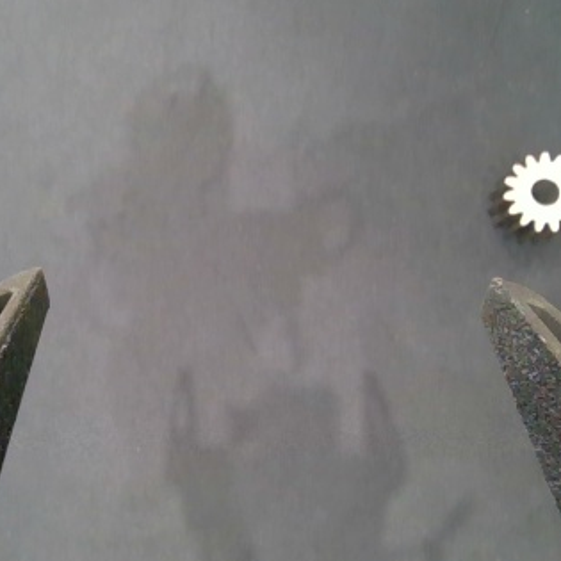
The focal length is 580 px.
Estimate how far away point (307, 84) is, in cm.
34.8
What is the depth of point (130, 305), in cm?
34.6
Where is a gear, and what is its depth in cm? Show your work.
Location: (547, 173)
Edges: (544, 152), (544, 228)
Size in the image = 228 - 152 = 76 px
True size ≈ 4.1 cm
Depth = focal length · true size / size in the image = 580 · 4.1 / 76 = 31.3 cm
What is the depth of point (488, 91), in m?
0.337
